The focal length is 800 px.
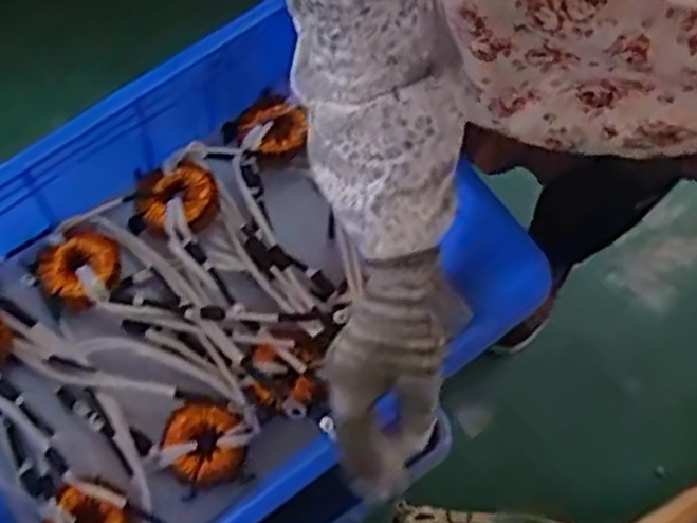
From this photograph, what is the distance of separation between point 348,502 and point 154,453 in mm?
234

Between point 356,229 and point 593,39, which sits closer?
point 356,229

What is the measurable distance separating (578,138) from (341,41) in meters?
0.376

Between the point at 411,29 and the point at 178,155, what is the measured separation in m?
0.534

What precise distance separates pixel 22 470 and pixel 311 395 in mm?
326

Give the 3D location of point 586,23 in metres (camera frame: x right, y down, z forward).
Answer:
(0.171, -0.175, 0.629)

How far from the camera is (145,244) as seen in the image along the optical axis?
2.961ft

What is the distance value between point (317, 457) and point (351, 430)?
10.01 inches

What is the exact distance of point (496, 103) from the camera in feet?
2.512

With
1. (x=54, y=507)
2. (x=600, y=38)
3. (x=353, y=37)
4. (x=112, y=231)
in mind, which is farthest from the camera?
(x=112, y=231)

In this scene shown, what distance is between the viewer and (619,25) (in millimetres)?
624

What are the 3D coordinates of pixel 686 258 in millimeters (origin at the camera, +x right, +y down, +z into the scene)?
(512, -3, 1332)

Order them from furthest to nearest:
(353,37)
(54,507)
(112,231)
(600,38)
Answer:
(112,231), (54,507), (600,38), (353,37)

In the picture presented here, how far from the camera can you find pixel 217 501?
0.856 meters

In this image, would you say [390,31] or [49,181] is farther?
[49,181]

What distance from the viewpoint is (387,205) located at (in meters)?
0.471

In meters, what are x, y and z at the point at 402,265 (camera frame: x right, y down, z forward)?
(0.029, 0.002, 0.477)

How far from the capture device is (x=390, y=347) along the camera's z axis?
467 mm

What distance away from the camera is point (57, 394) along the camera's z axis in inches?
33.35

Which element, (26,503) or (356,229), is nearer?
(356,229)

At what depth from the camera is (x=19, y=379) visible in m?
0.848

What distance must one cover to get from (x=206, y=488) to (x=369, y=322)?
0.452m

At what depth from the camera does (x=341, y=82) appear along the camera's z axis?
0.475 meters
